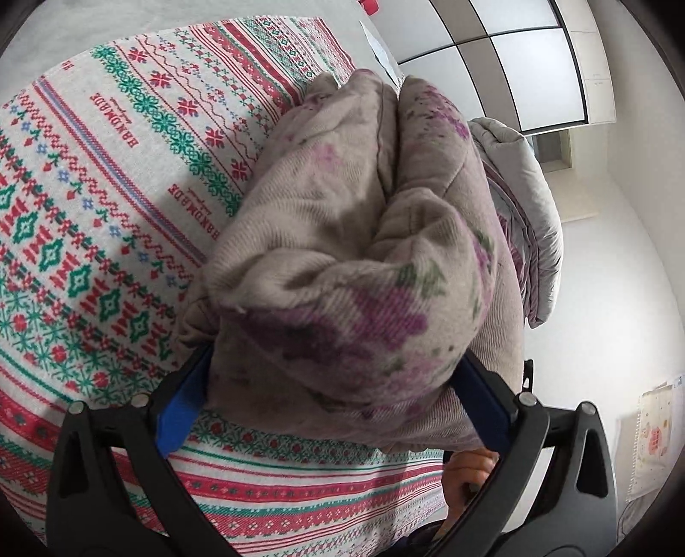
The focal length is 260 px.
- Can you tell how far the spot at x=127, y=369 is from the camera (inches)? Roughly is fine. Tell me briefly.
- The spot at x=127, y=369 is at a depth of 3 in.
- Which is farther away in this picture, the spot at x=519, y=400 or the spot at x=349, y=228? Answer in a sentence.
- Between the spot at x=519, y=400 and the spot at x=349, y=228, the more distant from the lens is the spot at x=349, y=228.
- nearer the camera? the spot at x=195, y=311 or the spot at x=387, y=68
Answer in a sentence.
- For the spot at x=195, y=311 versus the spot at x=387, y=68, closer to the camera is the spot at x=195, y=311.
